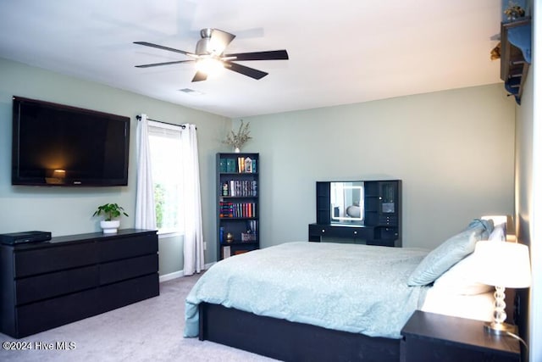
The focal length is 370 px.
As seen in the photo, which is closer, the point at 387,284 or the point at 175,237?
the point at 387,284

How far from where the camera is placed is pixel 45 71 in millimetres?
4047

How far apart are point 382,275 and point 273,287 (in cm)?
79

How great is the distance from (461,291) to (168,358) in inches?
84.6

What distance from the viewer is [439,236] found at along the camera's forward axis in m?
4.96

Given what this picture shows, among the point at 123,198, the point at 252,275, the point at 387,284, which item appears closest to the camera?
the point at 387,284

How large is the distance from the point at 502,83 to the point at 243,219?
4.12 m

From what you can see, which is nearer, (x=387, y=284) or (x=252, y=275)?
(x=387, y=284)

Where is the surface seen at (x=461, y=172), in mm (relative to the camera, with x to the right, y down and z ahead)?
(2471, -110, 4836)

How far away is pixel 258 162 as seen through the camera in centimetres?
632

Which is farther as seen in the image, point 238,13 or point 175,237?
point 175,237

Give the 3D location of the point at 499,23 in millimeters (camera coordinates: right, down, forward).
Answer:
(1822, -1258, 2971)

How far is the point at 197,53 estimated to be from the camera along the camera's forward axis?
9.95 feet

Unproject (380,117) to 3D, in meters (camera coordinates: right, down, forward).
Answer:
(1.60, -0.92, 5.42)

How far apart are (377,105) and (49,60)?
4.16m

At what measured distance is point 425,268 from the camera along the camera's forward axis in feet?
7.68

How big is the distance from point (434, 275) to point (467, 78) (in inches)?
122

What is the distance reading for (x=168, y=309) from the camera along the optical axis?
4.07 m

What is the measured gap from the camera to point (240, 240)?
248 inches

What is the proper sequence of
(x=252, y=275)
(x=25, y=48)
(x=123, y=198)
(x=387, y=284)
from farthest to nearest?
(x=123, y=198), (x=25, y=48), (x=252, y=275), (x=387, y=284)

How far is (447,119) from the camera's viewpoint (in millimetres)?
4938

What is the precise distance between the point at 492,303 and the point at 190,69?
349 centimetres

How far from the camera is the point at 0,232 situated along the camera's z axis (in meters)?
3.67
